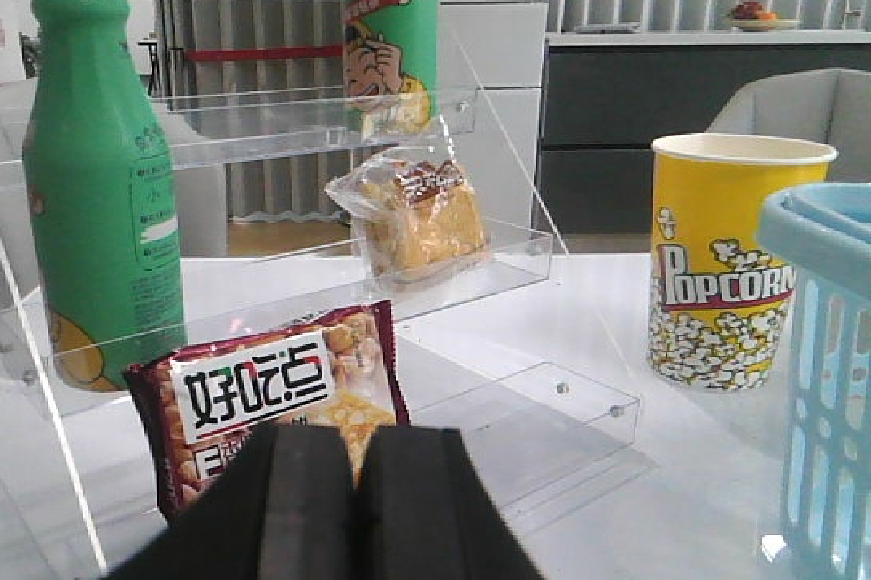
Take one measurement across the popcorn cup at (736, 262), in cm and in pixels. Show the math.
Real size ≈ 19.7 cm
Edge pixels: (728, 392), (745, 134)
Size in pixels = √((745 − 728)² + (392 − 134)²) = 259 px
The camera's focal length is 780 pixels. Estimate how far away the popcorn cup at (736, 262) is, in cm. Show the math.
Distance = focal length × real size / size in pixels = 780 × 19.7 / 259 = 59.3 cm
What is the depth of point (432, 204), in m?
0.49
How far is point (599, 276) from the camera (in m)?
0.85
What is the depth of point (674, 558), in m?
0.41
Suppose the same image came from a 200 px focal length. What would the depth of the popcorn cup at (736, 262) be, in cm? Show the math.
Distance = focal length × real size / size in pixels = 200 × 19.7 / 259 = 15.2 cm
